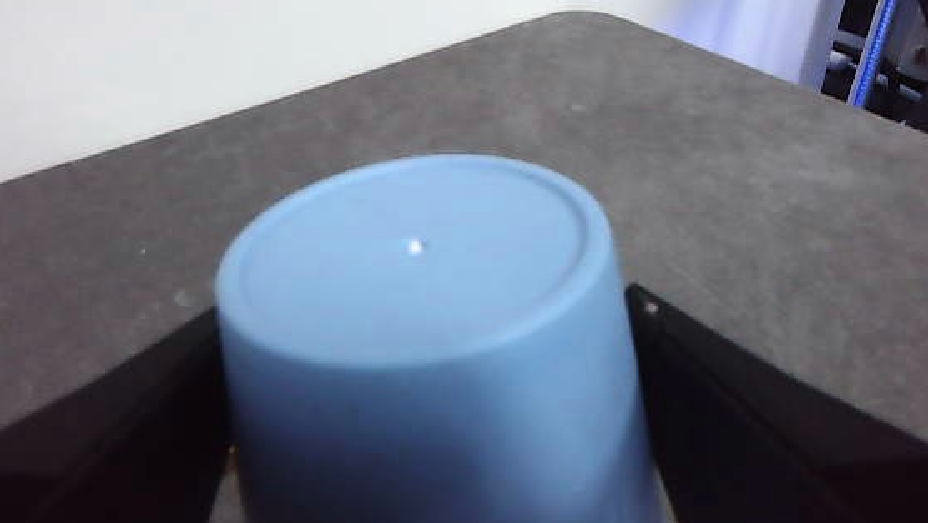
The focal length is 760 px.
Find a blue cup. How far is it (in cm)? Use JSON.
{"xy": [428, 346], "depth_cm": 8.7}
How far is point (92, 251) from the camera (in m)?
0.491
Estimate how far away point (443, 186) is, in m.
0.113
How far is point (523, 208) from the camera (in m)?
0.108
